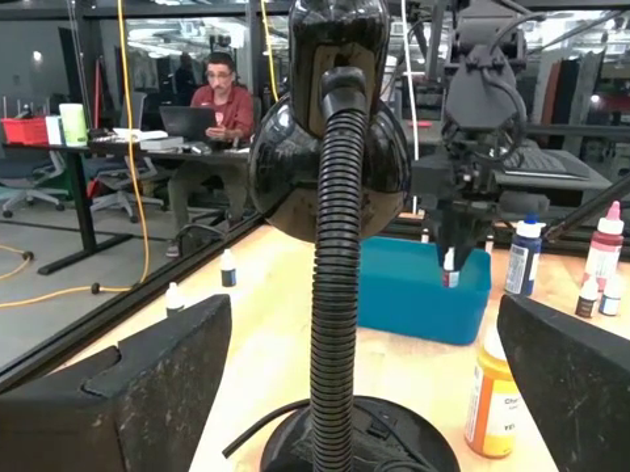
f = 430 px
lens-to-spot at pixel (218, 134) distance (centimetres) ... 221
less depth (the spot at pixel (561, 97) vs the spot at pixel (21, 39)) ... spot at pixel (561, 97)
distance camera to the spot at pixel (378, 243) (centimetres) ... 57
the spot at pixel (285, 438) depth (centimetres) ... 28
